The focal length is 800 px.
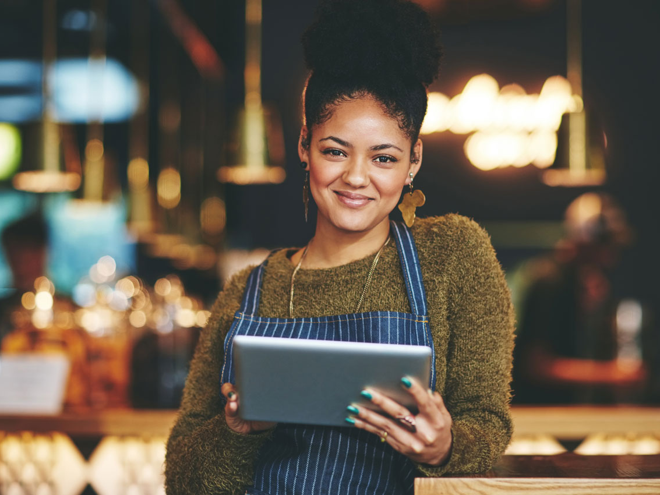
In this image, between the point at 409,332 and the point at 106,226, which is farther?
the point at 106,226

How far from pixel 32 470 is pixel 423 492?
2027 mm

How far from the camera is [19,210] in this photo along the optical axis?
7.55 m

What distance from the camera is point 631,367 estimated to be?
471 centimetres

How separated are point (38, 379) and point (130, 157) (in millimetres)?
5094

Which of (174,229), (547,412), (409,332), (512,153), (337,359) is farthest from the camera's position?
(512,153)

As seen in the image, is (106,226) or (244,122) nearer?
(244,122)

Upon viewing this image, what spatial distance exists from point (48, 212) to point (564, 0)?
5.12m

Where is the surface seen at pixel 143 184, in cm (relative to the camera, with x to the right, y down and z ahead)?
(-112, -38, 484)

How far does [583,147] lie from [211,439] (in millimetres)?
3069

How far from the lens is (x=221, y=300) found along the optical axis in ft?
5.46

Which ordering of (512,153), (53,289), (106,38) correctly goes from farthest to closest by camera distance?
1. (106,38)
2. (512,153)
3. (53,289)

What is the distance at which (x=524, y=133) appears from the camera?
6051mm

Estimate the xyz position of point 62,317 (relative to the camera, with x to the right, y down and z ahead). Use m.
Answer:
(-1.06, 0.28, 3.20)

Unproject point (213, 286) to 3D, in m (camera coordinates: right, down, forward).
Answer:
(-1.04, 0.35, 7.21)

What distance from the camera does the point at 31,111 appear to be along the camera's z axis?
25.1 feet

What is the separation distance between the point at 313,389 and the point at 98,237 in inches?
283

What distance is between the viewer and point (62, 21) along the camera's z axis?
6932mm

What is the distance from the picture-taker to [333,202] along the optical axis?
150 centimetres

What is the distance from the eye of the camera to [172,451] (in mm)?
1573

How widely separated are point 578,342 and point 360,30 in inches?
153

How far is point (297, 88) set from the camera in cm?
659

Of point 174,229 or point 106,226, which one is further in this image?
point 106,226
